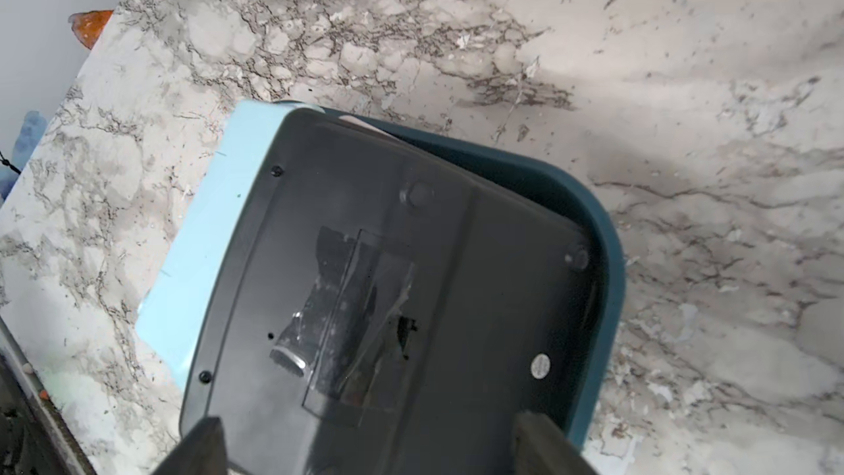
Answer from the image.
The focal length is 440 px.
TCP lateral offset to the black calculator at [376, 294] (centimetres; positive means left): -0.4
